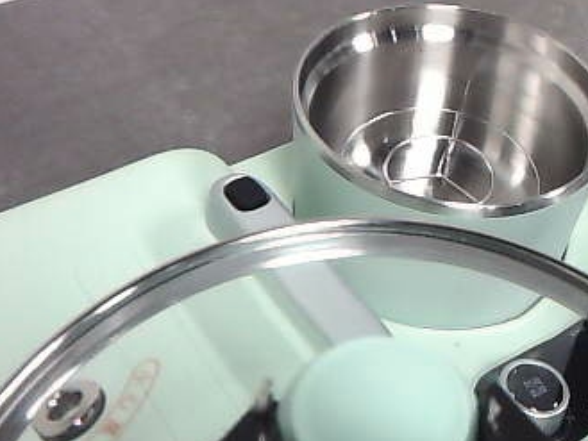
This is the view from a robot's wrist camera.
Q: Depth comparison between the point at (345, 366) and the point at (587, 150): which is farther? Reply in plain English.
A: It would be the point at (587, 150).
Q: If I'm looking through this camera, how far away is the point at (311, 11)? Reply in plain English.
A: It's 689 millimeters away.
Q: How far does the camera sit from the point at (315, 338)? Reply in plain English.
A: Estimated at 360 millimeters.
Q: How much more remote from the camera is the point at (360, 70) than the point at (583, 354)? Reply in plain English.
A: by 58 millimeters
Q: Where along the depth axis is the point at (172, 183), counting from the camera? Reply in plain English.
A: It's about 428 millimeters away.
